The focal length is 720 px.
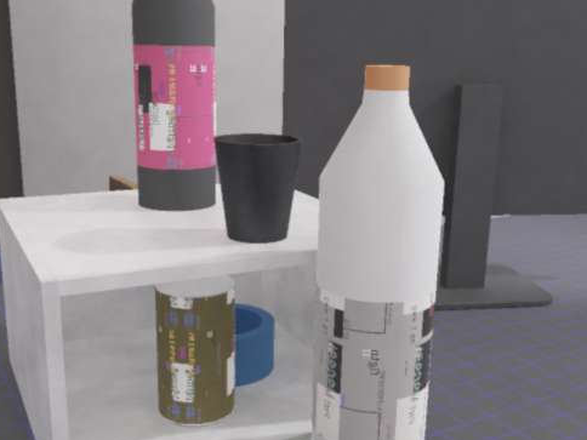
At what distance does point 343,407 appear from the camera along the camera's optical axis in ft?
1.70

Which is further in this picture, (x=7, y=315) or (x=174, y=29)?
(x=7, y=315)

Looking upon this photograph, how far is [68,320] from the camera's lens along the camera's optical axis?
768 millimetres

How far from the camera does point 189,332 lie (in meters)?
0.58

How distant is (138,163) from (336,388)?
302 mm

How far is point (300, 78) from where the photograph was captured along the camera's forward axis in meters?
0.90

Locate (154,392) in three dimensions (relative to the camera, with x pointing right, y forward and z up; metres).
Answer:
(-0.128, 0.663, -0.159)

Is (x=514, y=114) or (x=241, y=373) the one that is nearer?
(x=241, y=373)

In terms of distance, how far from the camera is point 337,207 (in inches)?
19.31

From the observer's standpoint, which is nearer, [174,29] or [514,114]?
[174,29]

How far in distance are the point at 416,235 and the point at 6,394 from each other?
0.43 m

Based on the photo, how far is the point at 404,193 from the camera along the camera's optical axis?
1.558 ft

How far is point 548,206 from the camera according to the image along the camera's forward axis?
3.278 feet

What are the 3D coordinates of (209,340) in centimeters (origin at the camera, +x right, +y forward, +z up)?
(-6.8, 58.4, -9.8)

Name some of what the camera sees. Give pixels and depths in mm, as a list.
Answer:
- cup (257, 184): 557 mm
- monitor (480, 95): 918 mm
- bottle (375, 297): 491 mm

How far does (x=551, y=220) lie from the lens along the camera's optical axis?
1.44 meters

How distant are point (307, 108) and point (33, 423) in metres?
0.50

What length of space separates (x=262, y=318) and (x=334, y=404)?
21.1cm
